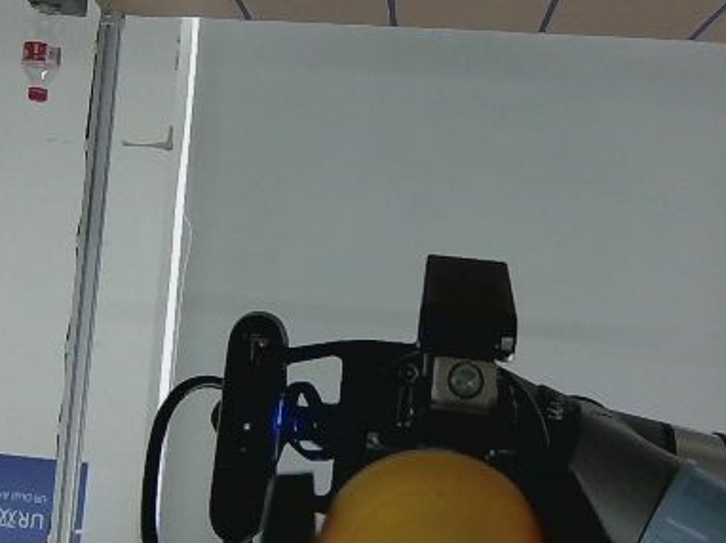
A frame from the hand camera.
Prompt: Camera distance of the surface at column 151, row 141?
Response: 2.55 metres

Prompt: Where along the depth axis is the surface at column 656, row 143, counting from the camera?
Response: 2.41 metres

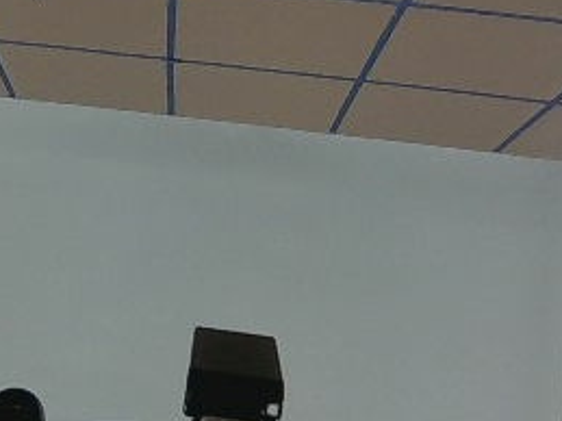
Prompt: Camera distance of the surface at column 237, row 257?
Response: 2.53 metres

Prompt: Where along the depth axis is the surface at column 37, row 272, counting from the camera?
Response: 2.50 metres

